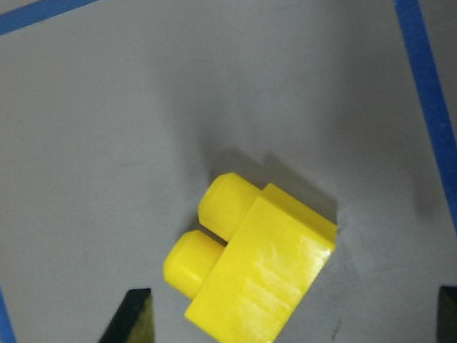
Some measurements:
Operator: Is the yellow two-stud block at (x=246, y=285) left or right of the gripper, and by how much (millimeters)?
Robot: 18 millimeters to the left
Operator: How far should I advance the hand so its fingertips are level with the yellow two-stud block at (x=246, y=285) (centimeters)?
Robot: 2.2 centimeters
